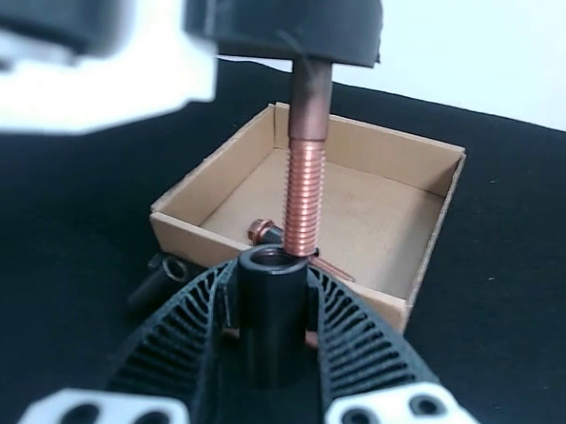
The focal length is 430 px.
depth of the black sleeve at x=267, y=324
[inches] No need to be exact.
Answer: about 5 in
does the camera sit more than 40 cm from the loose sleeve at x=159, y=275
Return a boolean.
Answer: false
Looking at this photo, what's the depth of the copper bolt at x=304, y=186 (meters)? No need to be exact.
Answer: about 0.11 m
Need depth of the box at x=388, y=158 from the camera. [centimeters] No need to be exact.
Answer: about 32 cm
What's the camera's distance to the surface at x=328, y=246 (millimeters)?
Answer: about 282 mm
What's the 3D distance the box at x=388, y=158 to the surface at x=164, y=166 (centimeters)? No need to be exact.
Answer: about 18 cm
